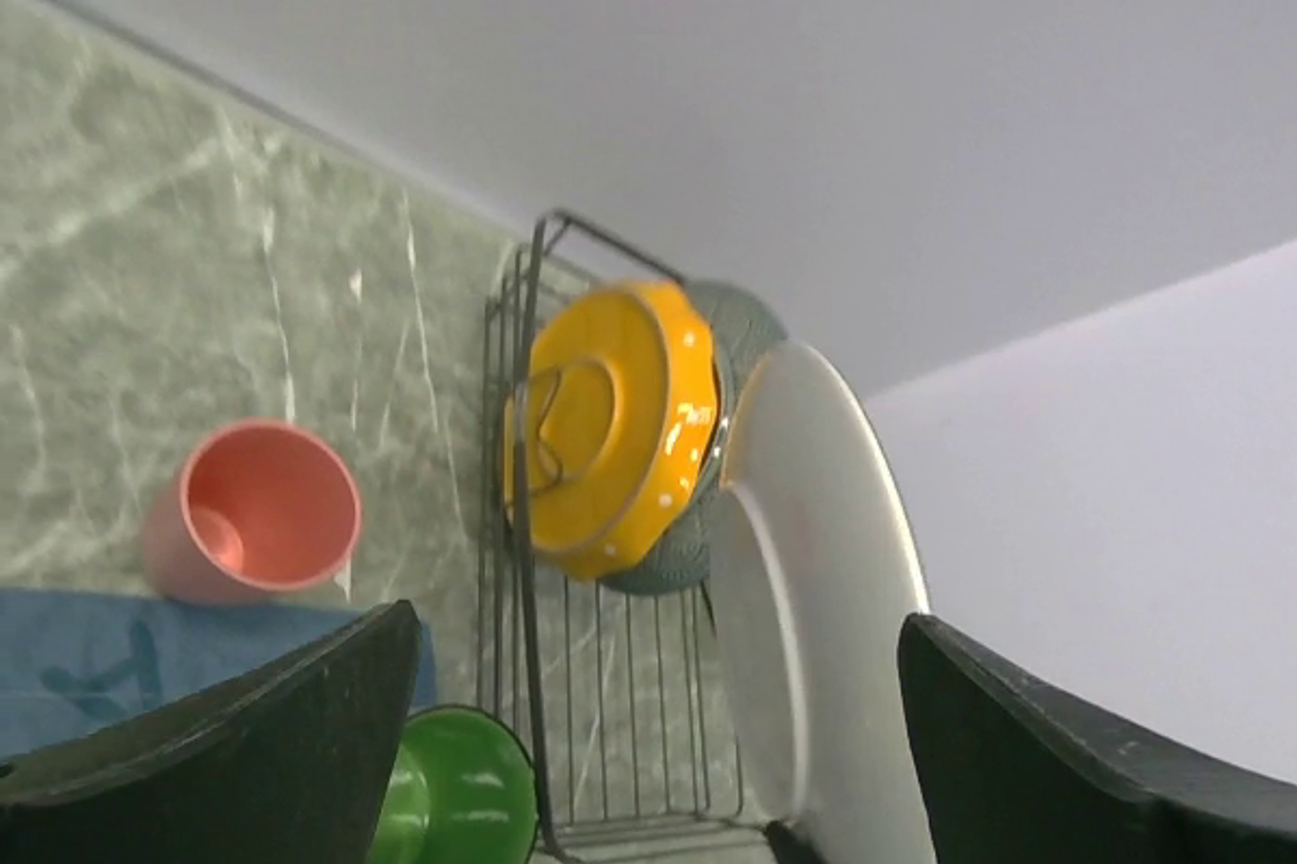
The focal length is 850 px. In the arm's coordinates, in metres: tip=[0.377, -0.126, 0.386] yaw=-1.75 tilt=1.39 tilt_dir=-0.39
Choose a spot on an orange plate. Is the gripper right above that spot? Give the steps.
Orange plate: pixel (618, 423)
Where the gripper would land: (59, 780)
Offset right in the image ≈ 0.190 m
Offset up in the image ≈ 0.212 m
Image right, in the arm's axes = (cos(yaw), sin(yaw)) = (cos(-1.75), sin(-1.75)) = (-0.178, -0.984)
Image up, in the arm's axes = (-sin(yaw), cos(yaw)) = (0.984, -0.178)
Move = offset right × image right + offset up × image up = 0.190 × (-0.178, -0.984) + 0.212 × (0.984, -0.178) = (0.175, -0.225) m
New position = tip + move = (0.377, -0.126) + (0.175, -0.225) = (0.552, -0.351) m
Length of the move = √(0.175² + (-0.225)²) = 0.285 m
Lined up (within 0.02 m)? 0.285 ≥ 0.02, so no
